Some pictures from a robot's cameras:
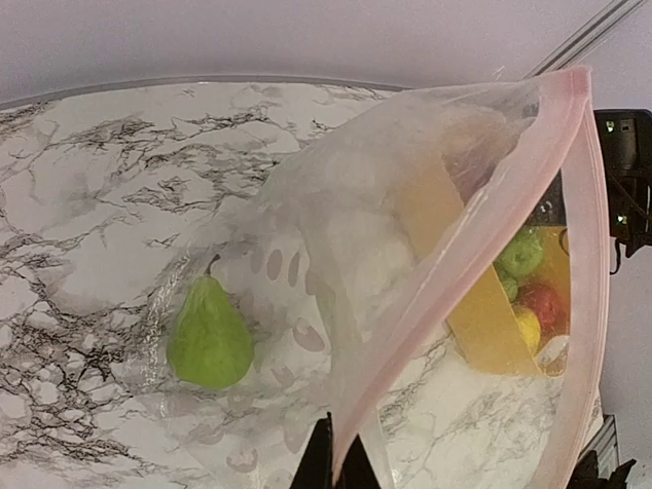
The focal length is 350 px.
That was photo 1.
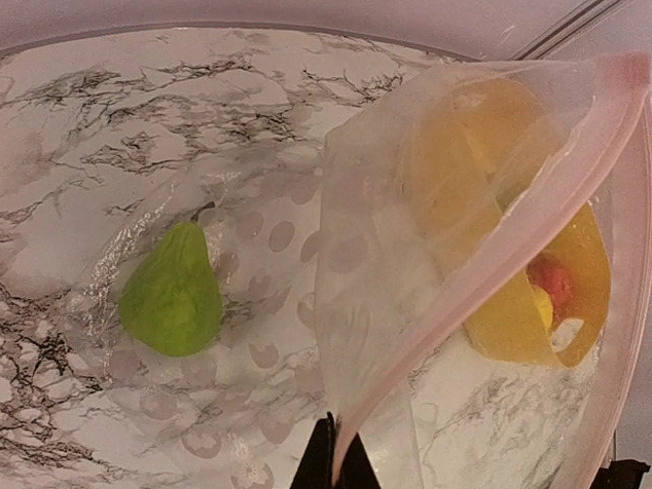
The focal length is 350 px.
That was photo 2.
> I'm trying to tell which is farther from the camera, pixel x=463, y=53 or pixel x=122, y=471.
pixel x=463, y=53
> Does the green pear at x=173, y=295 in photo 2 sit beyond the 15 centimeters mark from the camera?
Yes.
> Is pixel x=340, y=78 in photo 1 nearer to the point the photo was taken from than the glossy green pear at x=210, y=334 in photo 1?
No.
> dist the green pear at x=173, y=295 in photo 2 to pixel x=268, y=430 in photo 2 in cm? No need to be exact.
14
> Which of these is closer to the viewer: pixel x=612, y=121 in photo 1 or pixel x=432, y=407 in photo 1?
pixel x=612, y=121 in photo 1
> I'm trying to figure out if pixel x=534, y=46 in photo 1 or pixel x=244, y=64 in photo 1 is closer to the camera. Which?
pixel x=244, y=64 in photo 1
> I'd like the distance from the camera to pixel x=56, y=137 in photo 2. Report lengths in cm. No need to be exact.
24
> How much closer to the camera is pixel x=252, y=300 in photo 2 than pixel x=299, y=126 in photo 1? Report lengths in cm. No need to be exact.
15
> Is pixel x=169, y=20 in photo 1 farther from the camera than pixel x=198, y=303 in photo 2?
Yes.
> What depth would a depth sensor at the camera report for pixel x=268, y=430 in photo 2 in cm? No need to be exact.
26
